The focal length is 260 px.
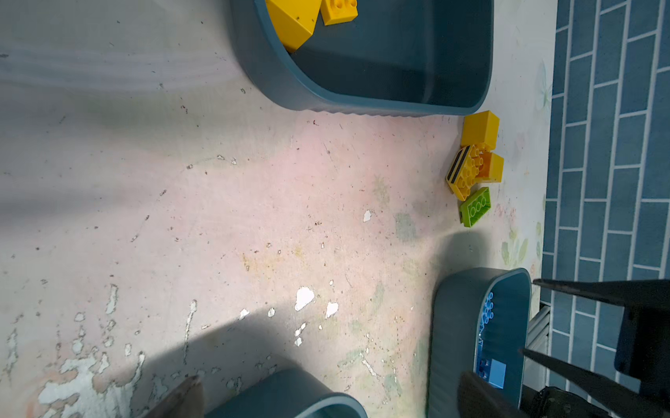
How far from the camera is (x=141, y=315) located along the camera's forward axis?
6.40 inches

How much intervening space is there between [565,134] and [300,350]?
0.757m

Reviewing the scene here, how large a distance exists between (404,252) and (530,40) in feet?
1.529

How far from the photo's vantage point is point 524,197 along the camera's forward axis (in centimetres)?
54.6

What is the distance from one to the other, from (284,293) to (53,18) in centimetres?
20.4

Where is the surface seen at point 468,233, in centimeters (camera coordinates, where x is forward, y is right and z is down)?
(41.3, 20.6, 3.7)

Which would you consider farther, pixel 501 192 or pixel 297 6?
pixel 501 192

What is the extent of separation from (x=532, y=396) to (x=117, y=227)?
0.617m

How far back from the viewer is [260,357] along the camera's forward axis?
0.212 meters

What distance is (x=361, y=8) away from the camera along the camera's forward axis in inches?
10.08

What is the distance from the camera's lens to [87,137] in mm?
147

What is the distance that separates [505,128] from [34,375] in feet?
1.983

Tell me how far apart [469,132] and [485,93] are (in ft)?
0.320

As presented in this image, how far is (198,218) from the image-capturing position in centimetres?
18.1

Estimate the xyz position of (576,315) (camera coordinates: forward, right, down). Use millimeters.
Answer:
(660, 606, 251)

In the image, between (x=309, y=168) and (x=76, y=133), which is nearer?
(x=76, y=133)

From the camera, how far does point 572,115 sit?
631 millimetres

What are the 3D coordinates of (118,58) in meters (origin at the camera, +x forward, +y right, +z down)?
(0.155, -0.123, -0.079)

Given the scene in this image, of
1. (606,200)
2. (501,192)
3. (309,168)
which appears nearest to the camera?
(309,168)

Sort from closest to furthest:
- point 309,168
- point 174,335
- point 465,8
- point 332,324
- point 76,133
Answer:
point 76,133, point 174,335, point 309,168, point 332,324, point 465,8

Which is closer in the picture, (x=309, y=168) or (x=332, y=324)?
(x=309, y=168)

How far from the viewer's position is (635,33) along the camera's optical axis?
550 millimetres

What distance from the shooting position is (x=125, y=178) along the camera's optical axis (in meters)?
0.157
